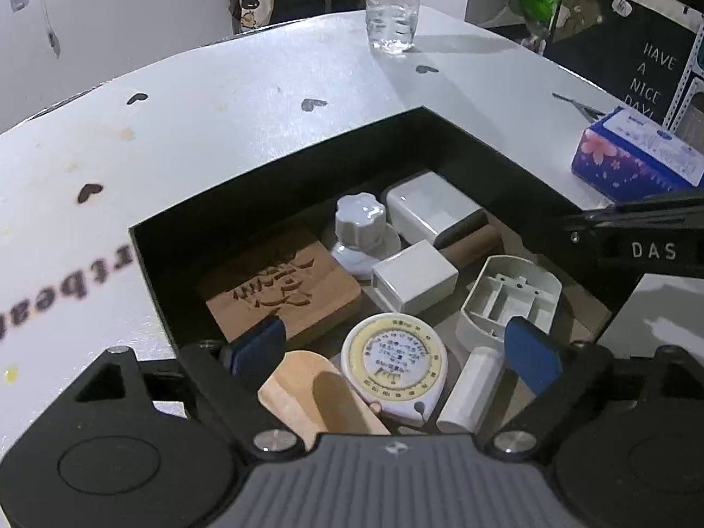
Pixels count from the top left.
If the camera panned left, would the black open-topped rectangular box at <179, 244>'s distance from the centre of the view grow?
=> No.
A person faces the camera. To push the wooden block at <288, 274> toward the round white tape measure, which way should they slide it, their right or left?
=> Left.
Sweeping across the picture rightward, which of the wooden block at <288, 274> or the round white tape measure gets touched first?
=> The wooden block.
